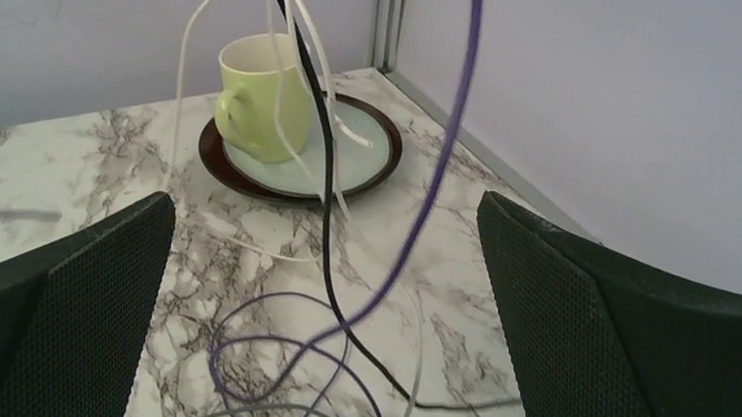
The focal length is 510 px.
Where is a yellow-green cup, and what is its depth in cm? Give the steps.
Pixel: (244, 113)
Edges: (263, 34), (263, 161)
Apparent span = 161 - 34 = 127 px
Physical span ~ 12.1 cm
Depth = focal length * physical span / apparent span = 510 * 12.1 / 127 = 48.6 cm
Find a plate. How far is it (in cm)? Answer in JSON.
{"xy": [282, 182], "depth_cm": 46.6}
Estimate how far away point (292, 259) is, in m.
0.414
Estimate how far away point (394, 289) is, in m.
0.395
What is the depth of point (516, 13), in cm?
53.0
